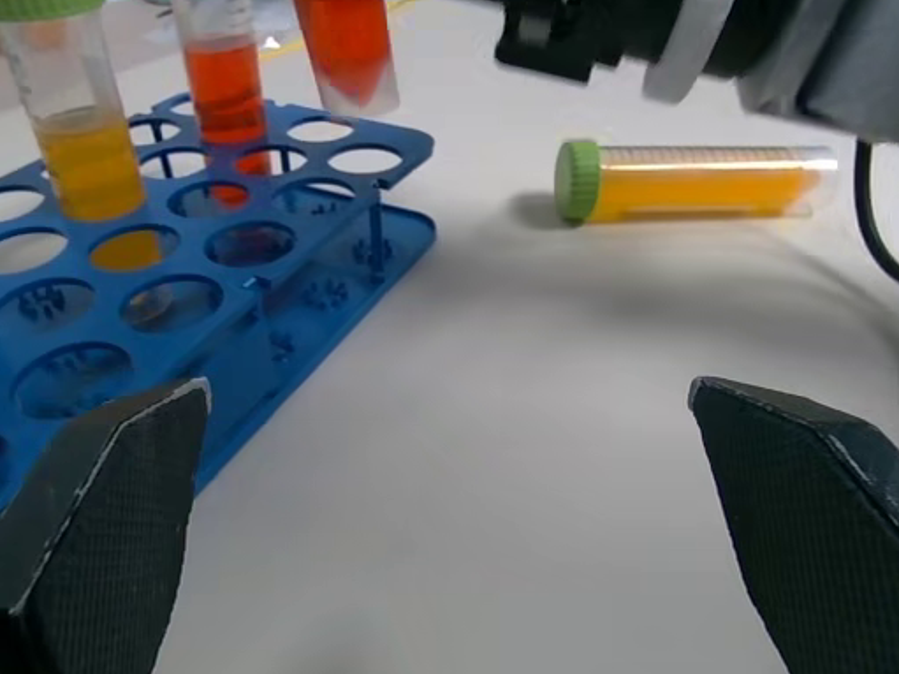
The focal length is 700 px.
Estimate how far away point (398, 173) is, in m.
0.256
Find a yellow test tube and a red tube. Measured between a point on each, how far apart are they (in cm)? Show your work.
Yellow test tube: at (695, 182), depth ≈ 30.0 cm
Red tube: at (220, 76), depth ≈ 27.4 cm
Offset in the image plane ≈ 20.3 cm
Depth offset = 30.0 − 27.4 = 2.6 cm
Total distance = √(offset in the image plane² + depth offset²) = √(20.3² + 2.6²) = 20.5 cm
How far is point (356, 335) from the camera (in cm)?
25.0
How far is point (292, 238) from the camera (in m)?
0.228
